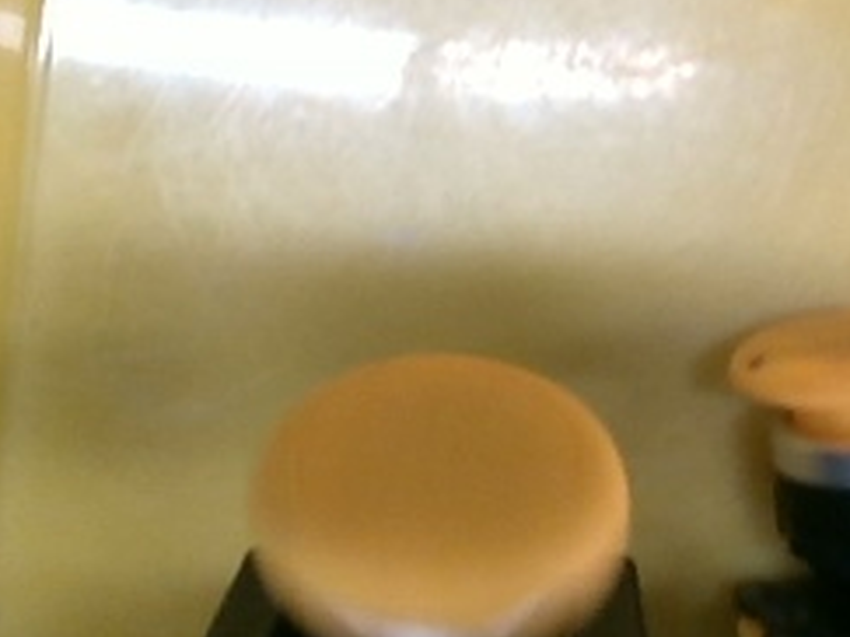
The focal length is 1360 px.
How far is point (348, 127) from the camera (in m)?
0.20
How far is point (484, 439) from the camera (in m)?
0.14
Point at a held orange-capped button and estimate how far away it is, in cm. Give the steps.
Location: (442, 512)
Edges: (315, 636), (562, 388)
Size in the image = sqrt((562 - 315)^2 + (636 - 388)^2) = 350 px
True size: about 3.8 cm
Depth = focal length * true size / size in the image = 1360 * 3.8 / 350 = 14.8 cm
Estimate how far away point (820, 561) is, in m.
0.18
